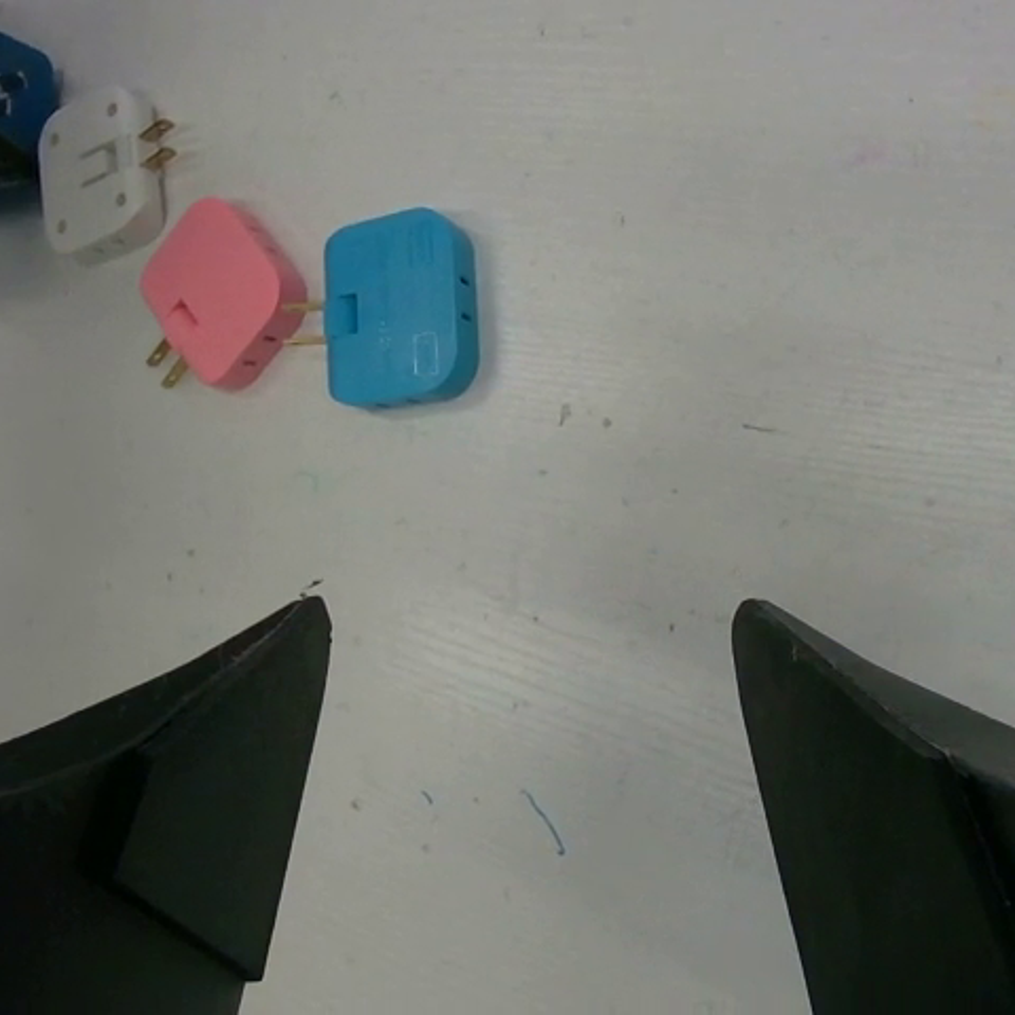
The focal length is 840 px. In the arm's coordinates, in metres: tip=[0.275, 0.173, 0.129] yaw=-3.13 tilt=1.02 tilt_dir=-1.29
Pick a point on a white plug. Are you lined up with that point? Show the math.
White plug: pixel (104, 159)
Spot straight below the gripper: (688, 607)
Error right in the picture ≈ -0.236 m
Error up in the picture ≈ 0.185 m
Picture right, in the arm's axes = (cos(yaw), sin(yaw)) = (cos(-3.13), sin(-3.13)) = (-1.000, -0.012)
Picture up, in the arm's axes = (-sin(yaw), cos(yaw)) = (0.012, -1.000)
Move = error right · picture right + error up · picture up = -0.236 · (-1.000, -0.012) + 0.185 · (0.012, -1.000) = (0.238, -0.182) m
Target = tip + move = (0.275, 0.173) + (0.238, -0.182) = (0.513, -0.009) m
Distance to move = √(0.238² + (-0.182)²) = 0.300 m
Lined up (within 0.02 m)? 0.300 ≥ 0.02, so no
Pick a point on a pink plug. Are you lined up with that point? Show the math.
Pink plug: pixel (227, 297)
Spot straight below the gripper: (688, 607)
Error right in the picture ≈ -0.169 m
Error up in the picture ≈ 0.116 m
Picture right, in the arm's axes = (cos(yaw), sin(yaw)) = (cos(-3.13), sin(-3.13)) = (-1.000, -0.012)
Picture up, in the arm's axes = (-sin(yaw), cos(yaw)) = (0.012, -1.000)
Move = error right · picture right + error up · picture up = -0.169 · (-1.000, -0.012) + 0.116 · (0.012, -1.000) = (0.170, -0.114) m
Target = tip + move = (0.275, 0.173) + (0.170, -0.114) = (0.445, 0.059) m
Distance to move = √(0.170² + (-0.114)²) = 0.205 m
Lined up (within 0.02 m)? 0.205 ≥ 0.02, so no
